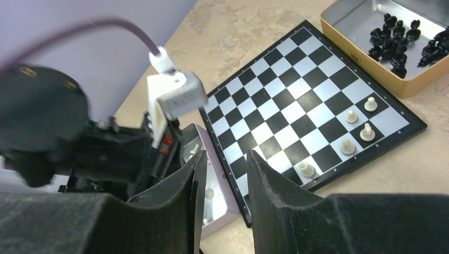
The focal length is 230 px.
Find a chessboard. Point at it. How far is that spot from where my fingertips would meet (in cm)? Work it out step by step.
Where the fingertips would meet: pixel (226, 154), depth ≈ 15.0 cm
Chessboard: pixel (275, 111), depth ≈ 40.4 cm
Ahead = object depth - fingertip depth = 40.4 - 15.0 = 25.4 cm
Right of the fingertips ≈ 8.3 cm
Down from the fingertips ≈ -4.9 cm
Total distance = √(ahead² + right² + down²) = √(25.4² + 8.3² + (-4.9)²) = 27.2 cm
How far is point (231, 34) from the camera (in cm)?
56.1
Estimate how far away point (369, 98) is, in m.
0.313
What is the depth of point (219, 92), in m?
0.486
